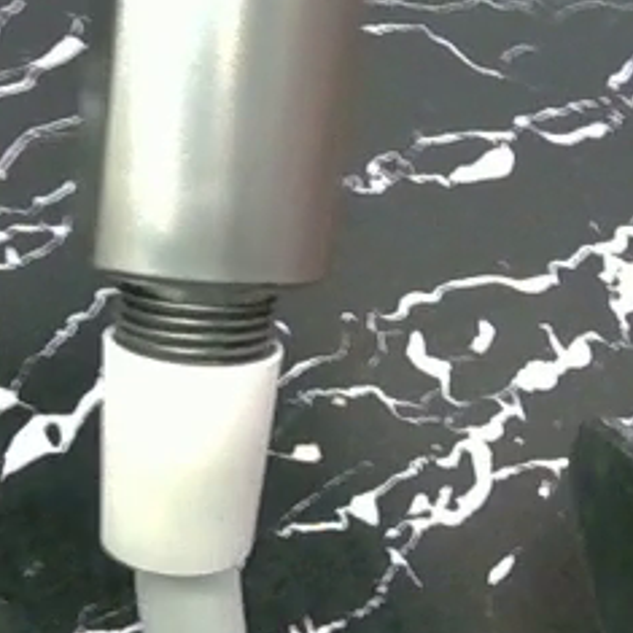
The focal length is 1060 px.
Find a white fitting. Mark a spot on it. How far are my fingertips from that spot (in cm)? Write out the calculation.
Where the fingertips would meet: at (275, 440), depth ≈ 14.9 cm
White fitting: at (184, 424), depth ≈ 12.7 cm
Ahead = object depth - fingertip depth = 12.7 - 14.9 = -2.2 cm
Right of the fingertips ≈ -1.1 cm
Down from the fingertips ≈ -0.5 cm
Total distance = sqrt(ahead^2 + right^2 + down^2) = sqrt((-2.2)^2 + (-1.1)^2 + (-0.5)^2) = 2.5 cm
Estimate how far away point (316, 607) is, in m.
0.261
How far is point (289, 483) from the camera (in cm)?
27.5
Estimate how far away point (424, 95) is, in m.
0.354
